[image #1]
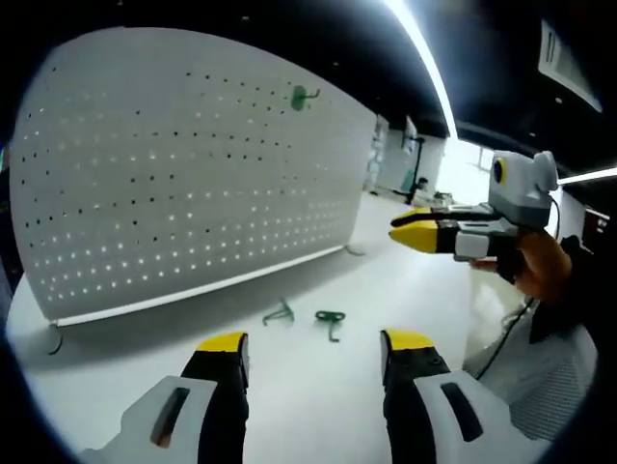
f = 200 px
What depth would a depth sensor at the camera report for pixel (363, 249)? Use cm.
57.2
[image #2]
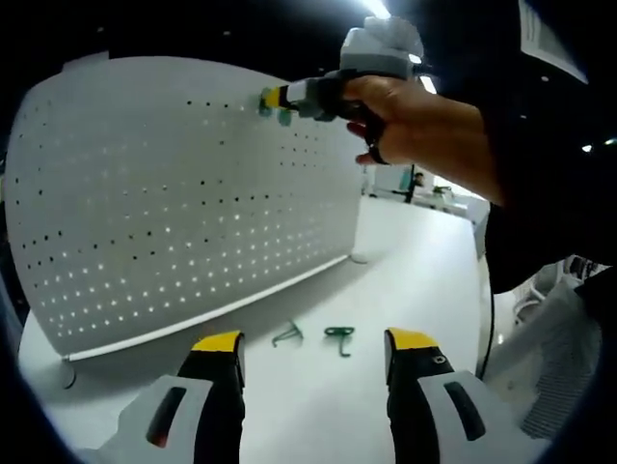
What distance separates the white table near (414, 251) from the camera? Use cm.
62.6
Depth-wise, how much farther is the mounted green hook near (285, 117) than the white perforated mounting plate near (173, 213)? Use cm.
7.9
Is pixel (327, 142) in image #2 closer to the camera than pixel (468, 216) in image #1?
No
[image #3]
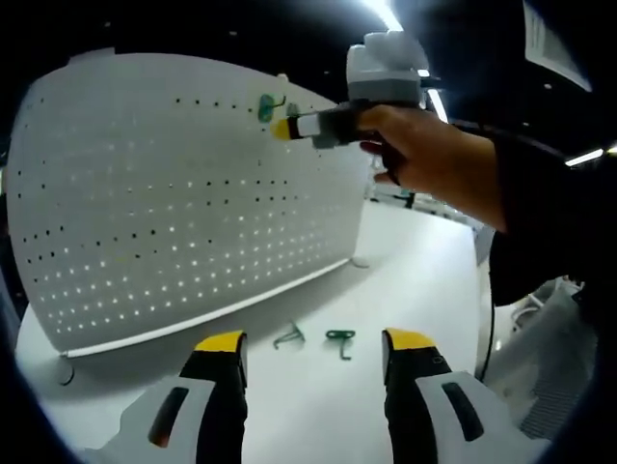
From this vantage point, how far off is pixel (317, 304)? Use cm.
35.9
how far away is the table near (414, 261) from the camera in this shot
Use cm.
59.0
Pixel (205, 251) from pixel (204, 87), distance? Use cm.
21.7
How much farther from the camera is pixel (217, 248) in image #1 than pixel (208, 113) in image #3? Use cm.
8.7
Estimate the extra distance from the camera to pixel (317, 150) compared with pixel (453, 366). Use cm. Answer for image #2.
16.4
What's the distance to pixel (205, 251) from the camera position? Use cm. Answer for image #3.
25.3
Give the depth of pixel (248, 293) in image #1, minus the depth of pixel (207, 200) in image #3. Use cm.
7.6
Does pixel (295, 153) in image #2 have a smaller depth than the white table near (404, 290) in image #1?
Yes
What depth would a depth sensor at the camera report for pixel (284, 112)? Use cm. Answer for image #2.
28.1
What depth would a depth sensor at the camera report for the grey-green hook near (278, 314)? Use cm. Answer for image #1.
28.2
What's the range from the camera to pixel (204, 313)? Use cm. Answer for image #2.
27.3
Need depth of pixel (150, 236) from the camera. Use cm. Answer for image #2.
19.1
